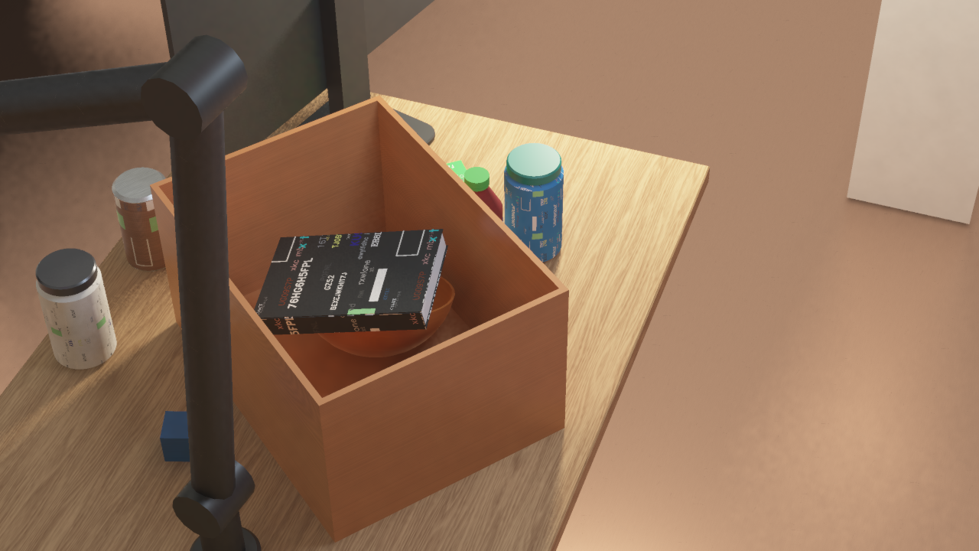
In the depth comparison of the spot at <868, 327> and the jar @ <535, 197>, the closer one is the jar @ <535, 197>.
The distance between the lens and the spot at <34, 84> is 138cm.
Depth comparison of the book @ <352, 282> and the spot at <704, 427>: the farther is the spot at <704, 427>.
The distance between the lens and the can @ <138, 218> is 209cm.
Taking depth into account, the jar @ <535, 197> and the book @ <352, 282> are 28cm apart.
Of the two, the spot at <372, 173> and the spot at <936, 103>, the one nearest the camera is the spot at <372, 173>.
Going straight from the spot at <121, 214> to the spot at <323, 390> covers 34cm.
